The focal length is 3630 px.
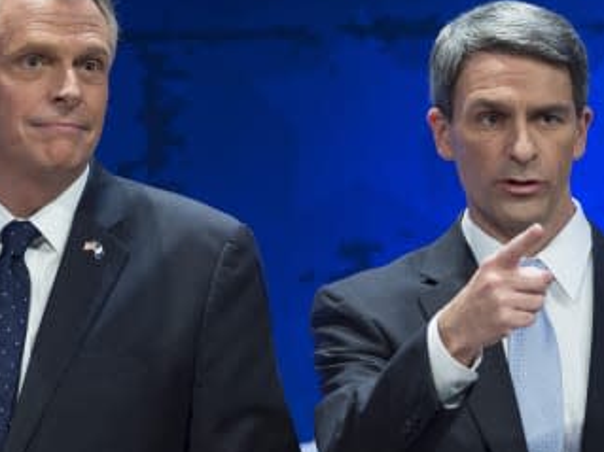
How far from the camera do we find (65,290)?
6031 millimetres

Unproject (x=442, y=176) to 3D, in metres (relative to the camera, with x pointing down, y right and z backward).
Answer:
(-0.11, 0.32, -8.28)

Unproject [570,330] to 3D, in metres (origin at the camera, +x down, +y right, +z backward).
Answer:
(0.18, 0.46, -6.17)

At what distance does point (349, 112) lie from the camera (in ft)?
27.3

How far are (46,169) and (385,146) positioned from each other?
211 cm

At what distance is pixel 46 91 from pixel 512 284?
135 centimetres

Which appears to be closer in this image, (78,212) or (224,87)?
(78,212)

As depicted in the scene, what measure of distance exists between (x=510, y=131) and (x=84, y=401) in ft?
2.91

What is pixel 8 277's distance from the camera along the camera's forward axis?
6.13 metres

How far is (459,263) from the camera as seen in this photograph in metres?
6.34

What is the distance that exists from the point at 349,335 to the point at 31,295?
0.56 meters

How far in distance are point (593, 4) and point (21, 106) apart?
7.11 ft

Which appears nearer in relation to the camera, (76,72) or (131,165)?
(76,72)

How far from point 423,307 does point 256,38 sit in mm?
2295

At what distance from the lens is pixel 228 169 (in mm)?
8468

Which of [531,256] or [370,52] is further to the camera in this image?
[370,52]

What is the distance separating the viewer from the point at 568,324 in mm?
6179

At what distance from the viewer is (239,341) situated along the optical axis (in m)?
6.08

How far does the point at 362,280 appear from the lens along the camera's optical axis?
641 cm

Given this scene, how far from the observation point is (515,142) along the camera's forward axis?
20.1 ft

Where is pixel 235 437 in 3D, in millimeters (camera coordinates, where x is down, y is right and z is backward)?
(346, -108, -5919)
